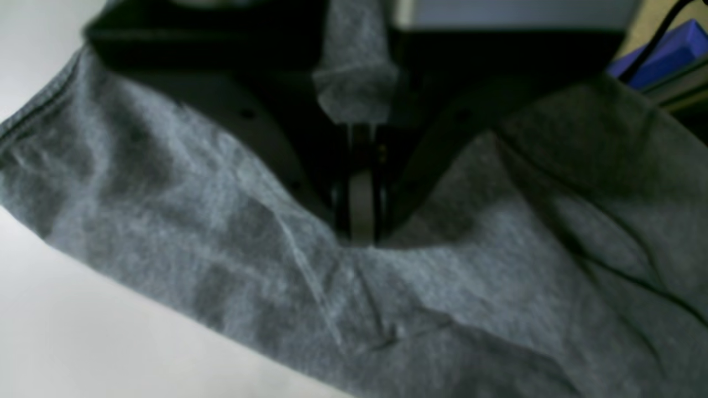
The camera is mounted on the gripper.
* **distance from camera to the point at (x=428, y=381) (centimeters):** 15.3
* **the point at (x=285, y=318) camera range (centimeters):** 16.3
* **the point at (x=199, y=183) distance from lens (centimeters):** 17.2
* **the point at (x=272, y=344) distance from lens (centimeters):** 16.1
